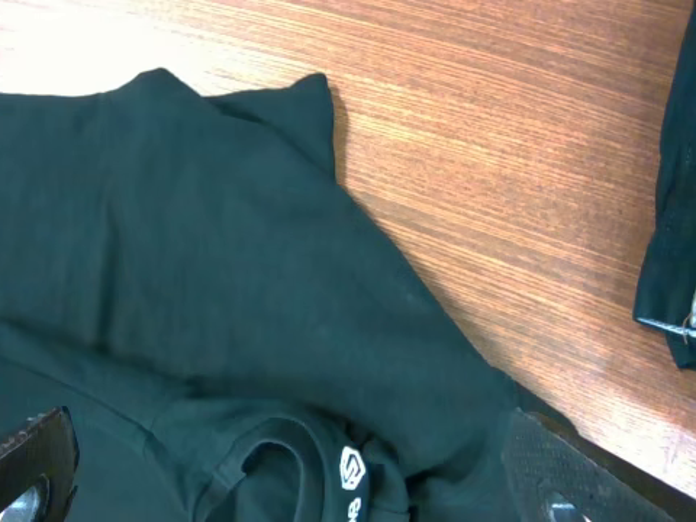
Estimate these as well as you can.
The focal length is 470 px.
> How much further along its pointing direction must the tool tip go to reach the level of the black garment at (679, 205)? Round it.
Approx. 18 centimetres
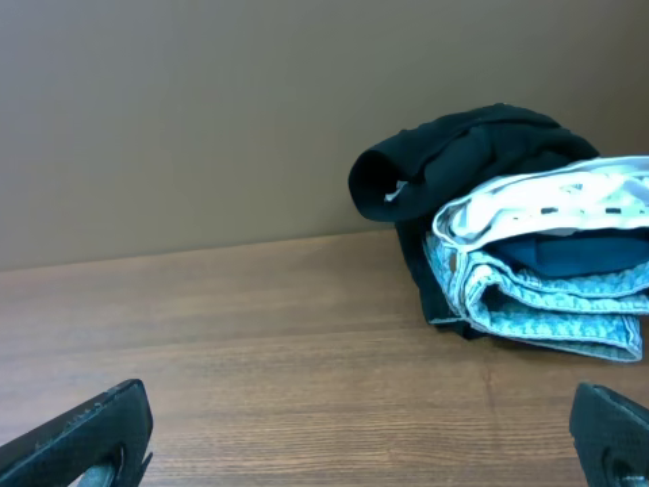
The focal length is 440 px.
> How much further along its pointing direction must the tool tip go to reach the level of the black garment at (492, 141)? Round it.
Approx. 32 centimetres
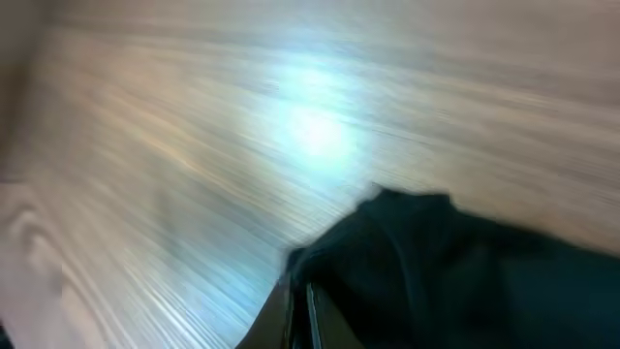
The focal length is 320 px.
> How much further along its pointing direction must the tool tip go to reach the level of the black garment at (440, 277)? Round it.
Approx. 8 centimetres
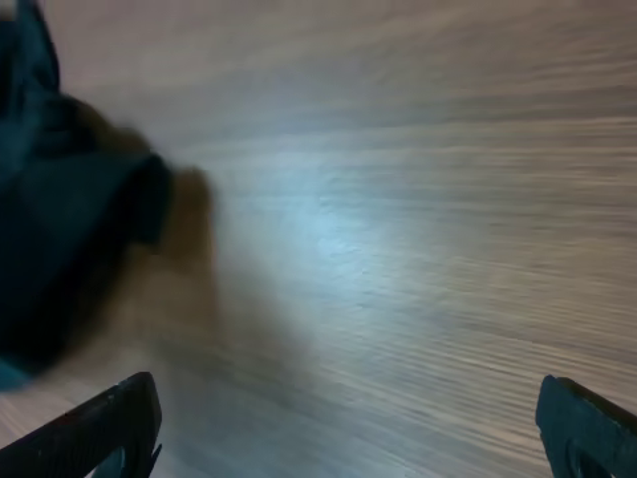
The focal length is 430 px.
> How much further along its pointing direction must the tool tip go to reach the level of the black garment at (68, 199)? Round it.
Approx. 24 centimetres
